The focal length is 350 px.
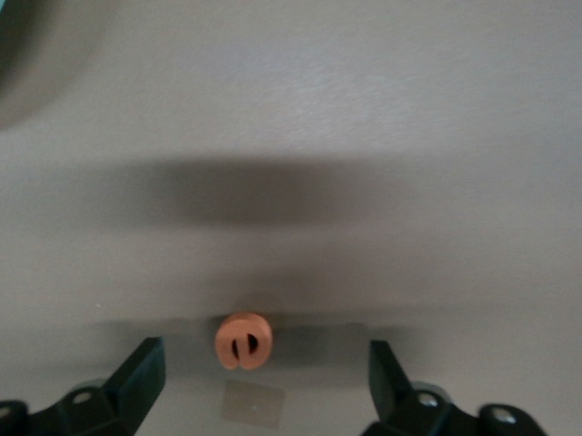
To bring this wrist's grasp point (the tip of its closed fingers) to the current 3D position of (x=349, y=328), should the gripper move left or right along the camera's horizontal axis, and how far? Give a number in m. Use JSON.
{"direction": "right", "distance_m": 0.037}

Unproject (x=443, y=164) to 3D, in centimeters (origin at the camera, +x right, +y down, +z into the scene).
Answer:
(6.4, -2.3, 15.0)

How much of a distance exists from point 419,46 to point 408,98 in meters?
0.020

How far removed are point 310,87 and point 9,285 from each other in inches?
6.54

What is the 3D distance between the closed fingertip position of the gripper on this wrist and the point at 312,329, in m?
0.021

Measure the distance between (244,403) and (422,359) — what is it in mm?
90

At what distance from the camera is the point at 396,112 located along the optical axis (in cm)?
14.6

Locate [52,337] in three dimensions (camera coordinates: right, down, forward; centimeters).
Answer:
(-11.7, 5.7, 16.9)

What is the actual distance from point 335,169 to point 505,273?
0.091m

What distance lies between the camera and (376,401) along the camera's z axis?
0.136 meters

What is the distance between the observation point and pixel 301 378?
170 millimetres

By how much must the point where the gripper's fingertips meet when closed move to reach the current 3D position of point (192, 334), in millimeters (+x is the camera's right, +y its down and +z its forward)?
(-37, -5, 3)

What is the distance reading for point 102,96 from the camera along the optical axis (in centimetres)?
14.7

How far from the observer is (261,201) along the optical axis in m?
0.154

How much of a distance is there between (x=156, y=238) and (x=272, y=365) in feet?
0.267

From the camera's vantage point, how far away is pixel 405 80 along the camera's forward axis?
0.143m

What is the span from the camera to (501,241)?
15.5 cm

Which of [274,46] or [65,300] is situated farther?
[65,300]

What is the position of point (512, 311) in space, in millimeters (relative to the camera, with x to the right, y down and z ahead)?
(101, 42, 161)

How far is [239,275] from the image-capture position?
0.161 m

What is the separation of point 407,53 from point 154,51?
0.103 m

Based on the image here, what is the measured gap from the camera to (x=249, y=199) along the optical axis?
0.506 ft

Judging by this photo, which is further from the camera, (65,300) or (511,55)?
(65,300)

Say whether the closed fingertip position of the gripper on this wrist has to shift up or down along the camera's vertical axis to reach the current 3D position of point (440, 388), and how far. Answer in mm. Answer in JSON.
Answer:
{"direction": "down", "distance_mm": 21}
